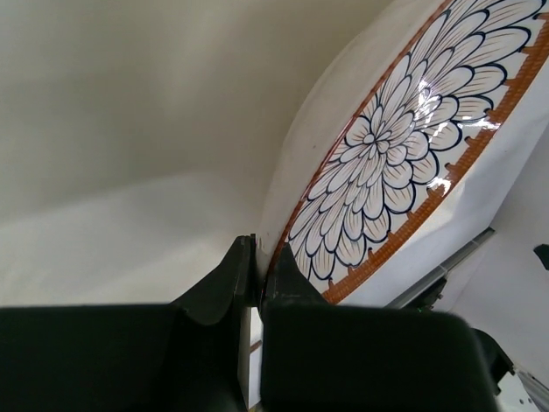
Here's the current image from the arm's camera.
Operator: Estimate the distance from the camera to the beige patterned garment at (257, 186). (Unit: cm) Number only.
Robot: Not found
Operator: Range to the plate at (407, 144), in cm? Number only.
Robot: 21
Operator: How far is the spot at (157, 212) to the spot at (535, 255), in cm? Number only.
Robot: 77
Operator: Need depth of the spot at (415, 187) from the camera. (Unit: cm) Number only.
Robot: 22
